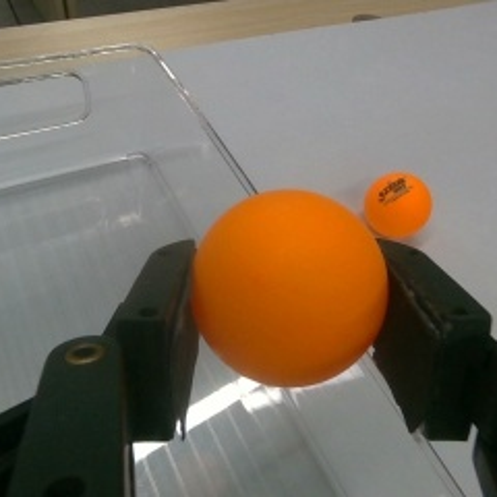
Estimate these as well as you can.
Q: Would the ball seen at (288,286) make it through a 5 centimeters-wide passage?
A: Yes.
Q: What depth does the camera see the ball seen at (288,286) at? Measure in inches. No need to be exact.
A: ~3 inches.
